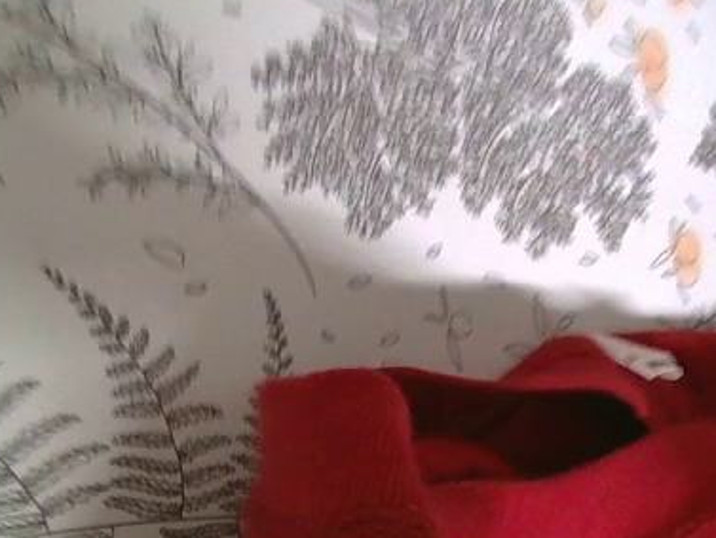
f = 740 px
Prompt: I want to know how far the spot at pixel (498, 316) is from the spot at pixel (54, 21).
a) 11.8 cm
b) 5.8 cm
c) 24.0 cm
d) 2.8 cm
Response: a) 11.8 cm

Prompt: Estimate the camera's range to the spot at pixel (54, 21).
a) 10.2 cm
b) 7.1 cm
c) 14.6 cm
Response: c) 14.6 cm

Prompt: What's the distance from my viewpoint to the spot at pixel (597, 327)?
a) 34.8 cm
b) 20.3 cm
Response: b) 20.3 cm

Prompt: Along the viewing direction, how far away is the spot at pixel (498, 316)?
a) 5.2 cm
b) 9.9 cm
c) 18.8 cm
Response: c) 18.8 cm

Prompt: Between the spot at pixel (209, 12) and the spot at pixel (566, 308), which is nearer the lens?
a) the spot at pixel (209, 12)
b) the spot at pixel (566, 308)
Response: a) the spot at pixel (209, 12)

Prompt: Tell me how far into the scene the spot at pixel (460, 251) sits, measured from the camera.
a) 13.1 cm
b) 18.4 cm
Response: b) 18.4 cm

